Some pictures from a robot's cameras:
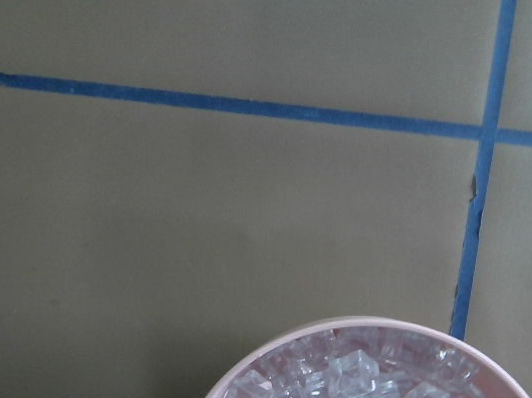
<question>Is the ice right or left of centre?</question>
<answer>right</answer>
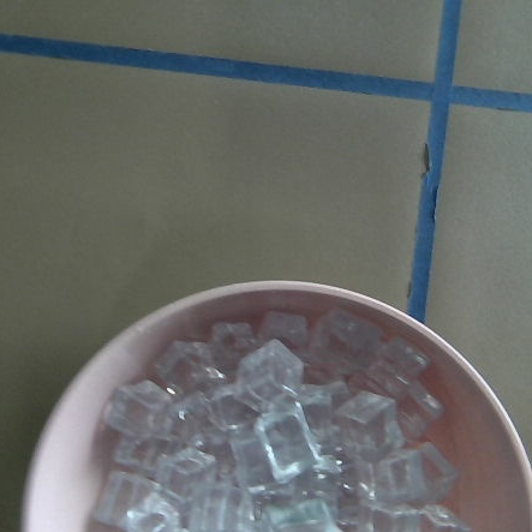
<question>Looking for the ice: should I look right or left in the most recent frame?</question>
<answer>left</answer>
